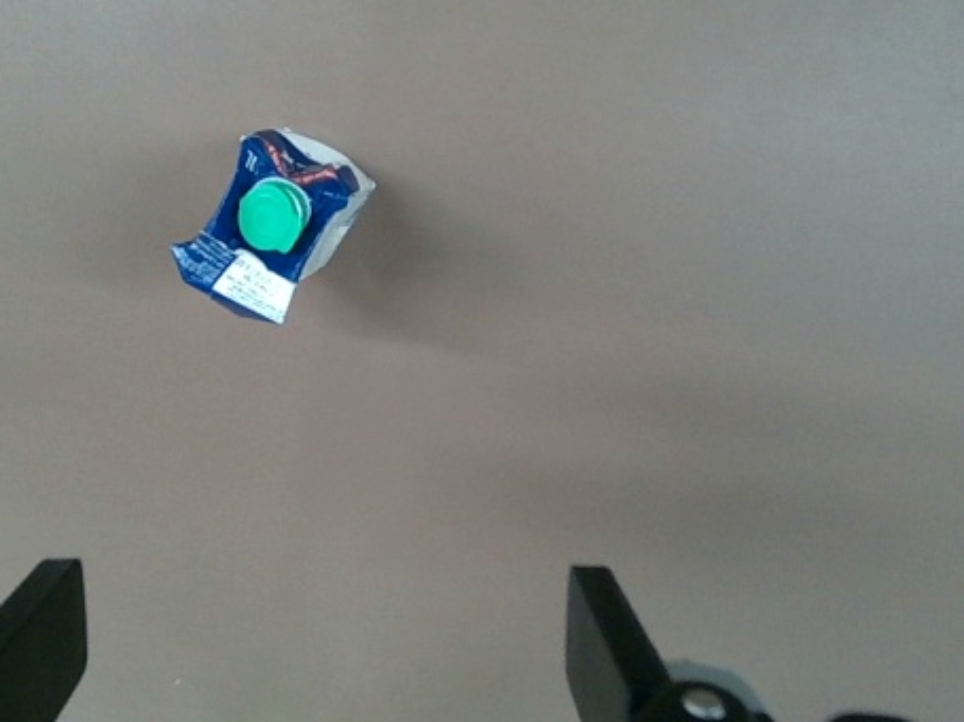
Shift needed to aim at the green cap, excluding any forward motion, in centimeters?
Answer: Left: 4.3 centimetres, up: 6.9 centimetres
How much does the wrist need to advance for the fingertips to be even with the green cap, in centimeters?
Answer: 24.1 centimetres
